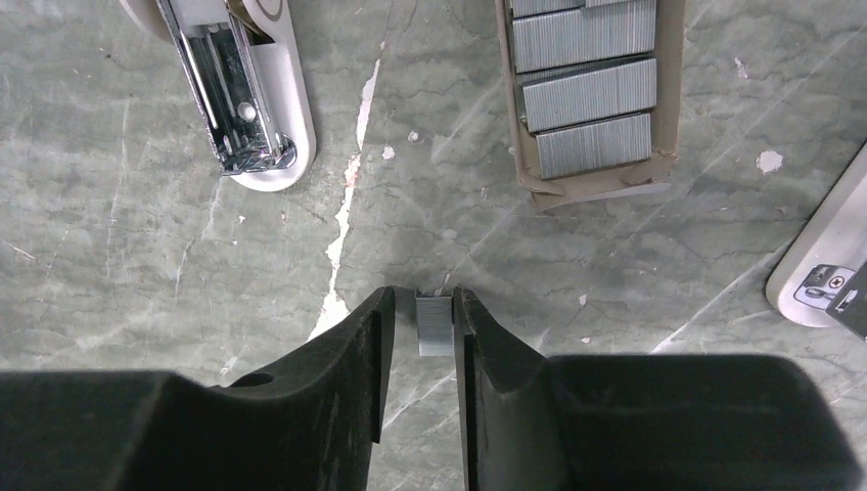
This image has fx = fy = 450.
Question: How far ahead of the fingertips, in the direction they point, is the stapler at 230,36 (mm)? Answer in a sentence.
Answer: Along where the gripper points, the separation between its tips and the stapler at 230,36 is 20mm.

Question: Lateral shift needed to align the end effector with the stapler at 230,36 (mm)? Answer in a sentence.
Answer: Relative to the jaws, the side-to-side position of the stapler at 230,36 is 43mm to the left.

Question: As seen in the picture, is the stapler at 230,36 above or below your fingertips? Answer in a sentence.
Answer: In the picture, the stapler at 230,36 is above the fingertips.

